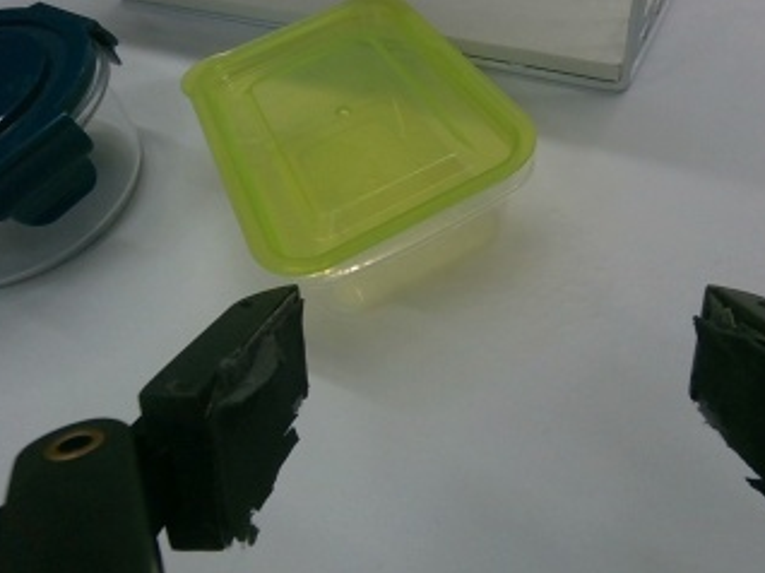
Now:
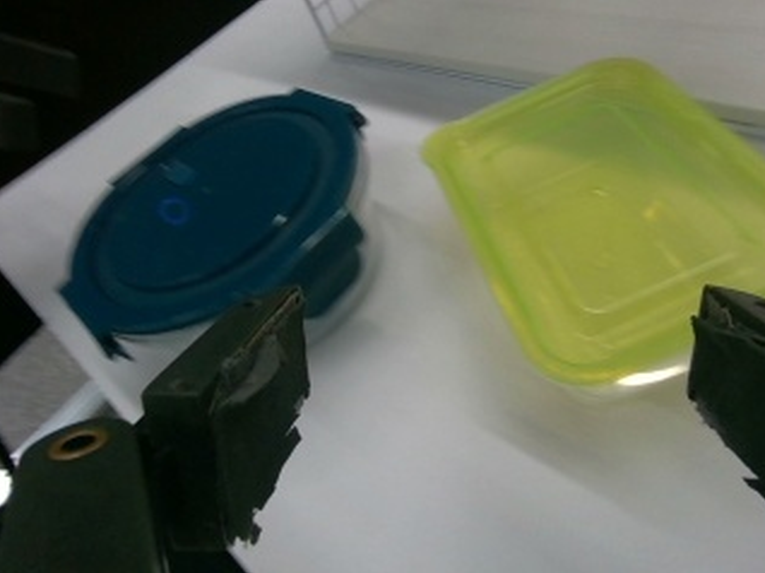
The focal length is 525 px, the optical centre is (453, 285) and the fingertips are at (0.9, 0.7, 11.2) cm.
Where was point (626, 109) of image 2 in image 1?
[380, 42]
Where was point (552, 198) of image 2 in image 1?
[302, 120]
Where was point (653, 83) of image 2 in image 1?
[405, 17]
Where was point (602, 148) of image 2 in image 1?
[354, 75]
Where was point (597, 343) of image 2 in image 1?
[325, 238]
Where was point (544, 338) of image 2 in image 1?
[276, 239]
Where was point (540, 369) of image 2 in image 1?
[267, 267]
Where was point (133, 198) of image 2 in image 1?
out of view
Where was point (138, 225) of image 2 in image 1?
out of view
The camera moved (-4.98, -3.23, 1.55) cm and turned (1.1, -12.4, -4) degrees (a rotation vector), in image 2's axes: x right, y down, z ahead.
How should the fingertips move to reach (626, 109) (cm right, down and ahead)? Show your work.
Same point in image 1: (380, 42)
Lens distortion: small
Corrected for the turn = (380, 42) rotated by (-1.1, 12.4, 4) degrees = (511, 54)
Disparity in x = 511 - 626 = -115 px
Pixels from centre = 511 - 453 = 58 px
Depth = (focal length * move right - pixels from centre * move ahead) / disparity = (525 * (-4.98) - 58 * 1.55) / (-115) = (-2614.5 - 89.9) / (-115) = -2704.4 / (-115) = 23.5 cm
Right of the camera = (x - centre x) * depth / focal length = (626 - 453) * 23.5 / 525 = 7.7 cm
Down from the camera = (y - centre y) * depth / focal length = (109 - 285) * 23.5 / 525 = -7.9 cm
Offset = (right, down, depth) - fingertips = (7.7, -7.9, 23.5) - (0.9, 0.7, 11.2) = (6.8, -8.6, 12.3) cm
Would the fingertips close on that exact spot? no
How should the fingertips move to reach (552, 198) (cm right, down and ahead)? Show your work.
Same point in image 1: (302, 120)
Lens distortion: small
Corrected for the turn = (302, 120) rotated by (-1.1, 12.4, 4) degrees = (431, 131)
Disparity in x = 431 - 552 = -121 px
Pixels from centre = 431 - 453 = -22 px
Depth = (focal length * move right - pixels from centre * move ahead) / disparity = (525 * (-4.98) - (-22) * 1.55) / (-121) = (-2614.5 - (-34.1)) / (-121) = -2580.4 / (-121) = 21.3 cm
Right of the camera = (x - centre x) * depth / focal length = (552 - 453) * 21.3 / 525 = 4.0 cm
Down from the camera = (y - centre y) * depth / focal length = (198 - 285) * 21.3 / 525 = -3.5 cm
Offset = (right, down, depth) - fingertips = (4.0, -3.5, 21.3) - (0.9, 0.7, 11.2) = (3.1, -4.2, 10.1) cm
Would the fingertips close on that exact spot? no
